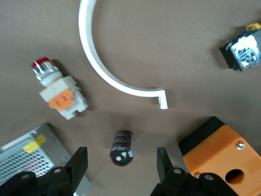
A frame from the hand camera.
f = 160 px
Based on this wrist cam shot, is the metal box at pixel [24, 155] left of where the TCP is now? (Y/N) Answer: Y
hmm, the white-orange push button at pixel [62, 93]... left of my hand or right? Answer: Left
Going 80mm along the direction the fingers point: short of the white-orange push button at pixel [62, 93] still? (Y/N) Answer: N
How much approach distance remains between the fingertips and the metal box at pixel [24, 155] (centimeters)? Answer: About 4.3cm
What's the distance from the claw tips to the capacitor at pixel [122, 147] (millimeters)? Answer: About 28mm
